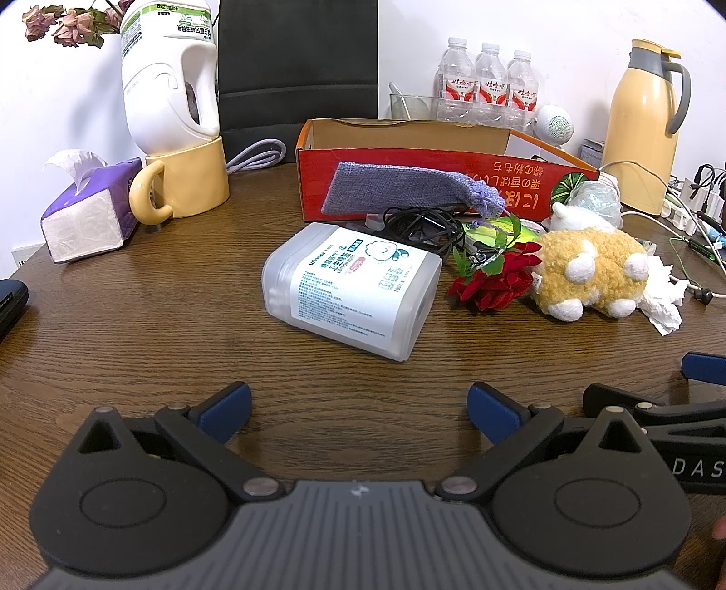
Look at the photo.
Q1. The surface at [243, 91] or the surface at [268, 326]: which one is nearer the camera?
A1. the surface at [268, 326]

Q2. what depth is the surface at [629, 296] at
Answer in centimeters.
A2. roughly 17.8 cm

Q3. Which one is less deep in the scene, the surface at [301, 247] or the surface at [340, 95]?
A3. the surface at [301, 247]

